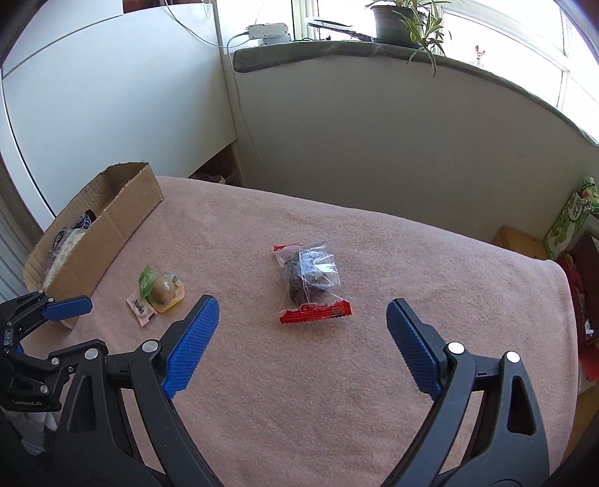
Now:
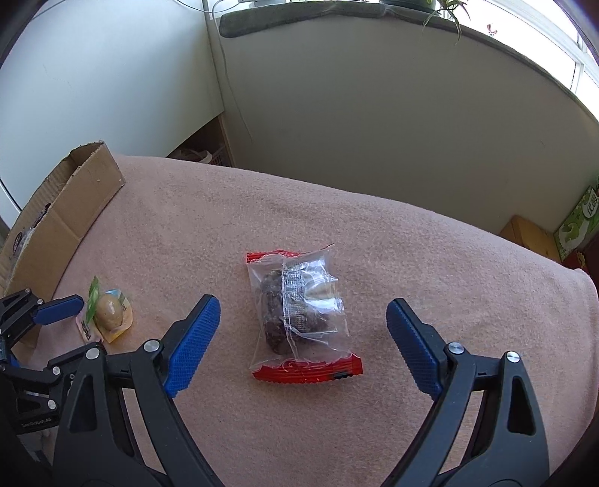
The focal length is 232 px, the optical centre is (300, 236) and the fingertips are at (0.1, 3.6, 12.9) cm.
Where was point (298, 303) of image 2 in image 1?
[310, 267]
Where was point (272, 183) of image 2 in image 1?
[288, 201]
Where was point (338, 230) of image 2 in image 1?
[334, 232]
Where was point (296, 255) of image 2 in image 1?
[307, 245]
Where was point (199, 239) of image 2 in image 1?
[237, 238]
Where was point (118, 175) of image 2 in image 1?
[158, 191]
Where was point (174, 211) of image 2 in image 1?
[214, 219]
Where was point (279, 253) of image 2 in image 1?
[296, 244]
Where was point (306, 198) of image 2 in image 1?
[313, 211]
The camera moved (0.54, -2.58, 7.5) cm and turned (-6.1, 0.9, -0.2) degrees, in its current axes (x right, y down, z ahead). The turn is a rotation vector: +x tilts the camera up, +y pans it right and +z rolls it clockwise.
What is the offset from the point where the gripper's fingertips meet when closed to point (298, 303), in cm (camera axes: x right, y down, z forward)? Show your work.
Same point in image 1: (310, 267)
Lens distortion: small
Corrected for the turn = (310, 267) rotated by (6.1, -0.9, 0.2) degrees = (306, 242)
Shift in y = 242 - 303 = -61 px
Pixels from centre = 242 - 236 = 6 px
Depth = (focal length × move down - pixels from centre × move ahead) / shift = (232 × (-2.58) - 6 × 7.5) / (-61) = (-598.56 - 45) / (-61) = -643.56 / (-61) = 10.6 cm
Right of the camera = (x - centre x) × depth / focal length = (298 - 300) × 10.6 / 232 = -0.1 cm
Down from the camera = (y - centre y) × depth / focal length = (303 - 236) × 10.6 / 232 = 3.1 cm
From the fingertips = (right, down, depth) - fingertips = (-0.1, 3.1, 10.6) - (0.1, 3.6, 12.9) = (-0.2, -0.5, -2.3) cm
Between the fingers? maybe
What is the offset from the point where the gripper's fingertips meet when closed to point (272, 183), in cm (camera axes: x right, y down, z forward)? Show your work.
Same point in image 1: (288, 201)
Lens distortion: small
Corrected for the turn = (288, 201) rotated by (6.1, -0.9, 0.2) degrees = (284, 175)
Shift in x = 284 - 272 = 12 px
Pixels from centre = 284 - 300 = -16 px
Depth = (focal length × move right - pixels from centre × move ahead) / shift = (232 × 0.54 - (-16) × 7.5) / 12 = (125.28 - (-120)) / 12 = 245.28 / 12 = 20.4 cm
Right of the camera = (x - centre x) × depth / focal length = (272 - 300) × 20.4 / 232 = -2.5 cm
Down from the camera = (y - centre y) × depth / focal length = (183 - 236) × 20.4 / 232 = -4.7 cm
From the fingertips = (right, down, depth) - fingertips = (-2.5, -4.7, 20.4) - (0.1, 3.6, 12.9) = (-2.6, -8.3, 7.5) cm
Between the fingers? no
